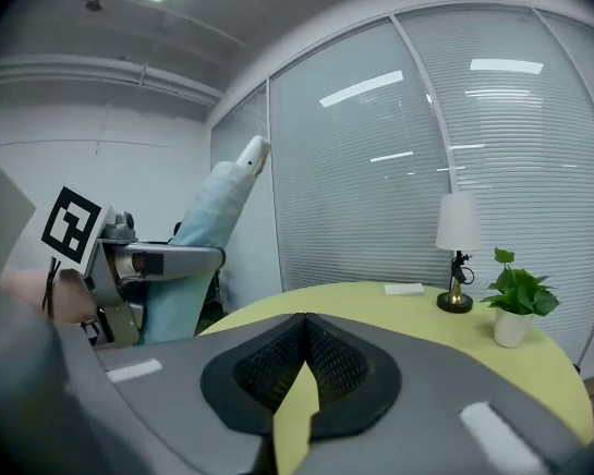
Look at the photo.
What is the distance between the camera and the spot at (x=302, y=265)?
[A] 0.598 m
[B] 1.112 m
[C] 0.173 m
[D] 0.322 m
[B]
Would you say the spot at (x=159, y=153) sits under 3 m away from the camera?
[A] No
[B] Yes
[B]
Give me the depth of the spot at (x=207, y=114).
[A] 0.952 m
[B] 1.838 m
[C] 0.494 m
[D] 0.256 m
[B]
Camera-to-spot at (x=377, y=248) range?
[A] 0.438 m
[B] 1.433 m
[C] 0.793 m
[C]
